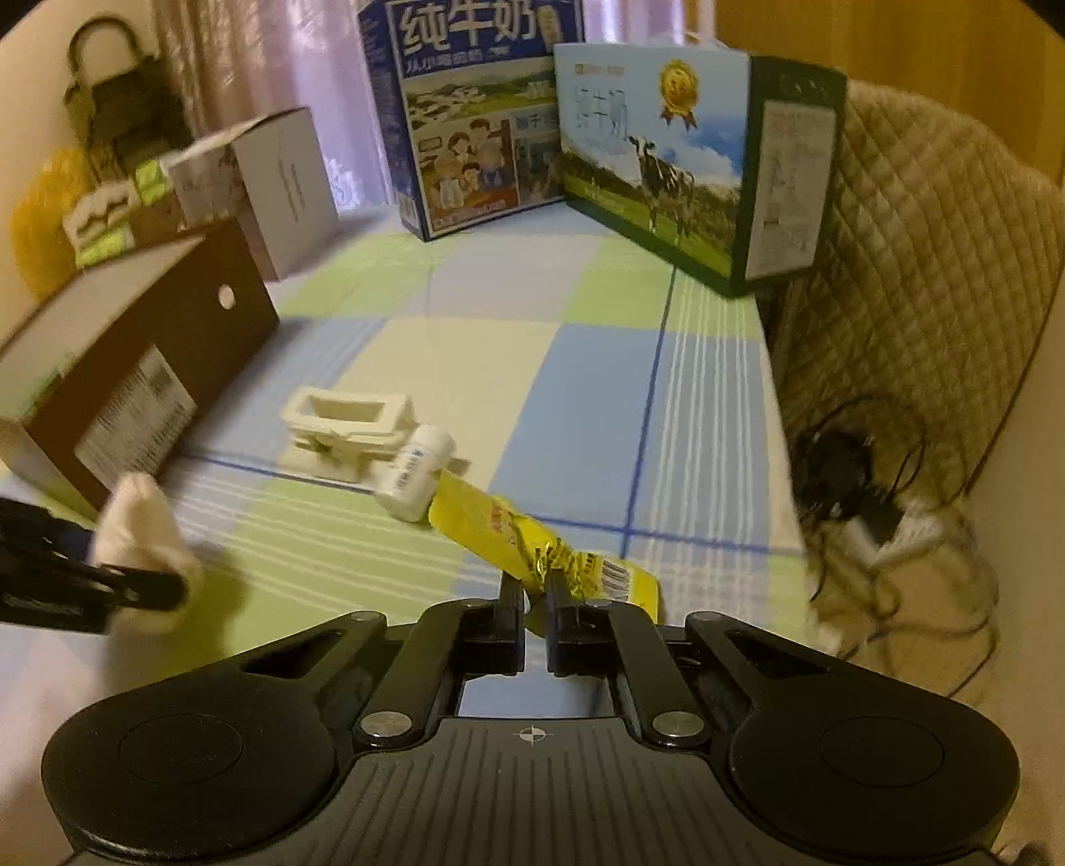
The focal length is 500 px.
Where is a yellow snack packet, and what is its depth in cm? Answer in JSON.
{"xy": [504, 536], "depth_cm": 13.7}
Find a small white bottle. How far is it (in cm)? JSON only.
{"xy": [405, 491], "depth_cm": 24.4}
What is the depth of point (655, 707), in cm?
6.2
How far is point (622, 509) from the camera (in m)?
0.252
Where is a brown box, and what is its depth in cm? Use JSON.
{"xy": [134, 350], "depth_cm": 26.0}
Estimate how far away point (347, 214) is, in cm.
61.5
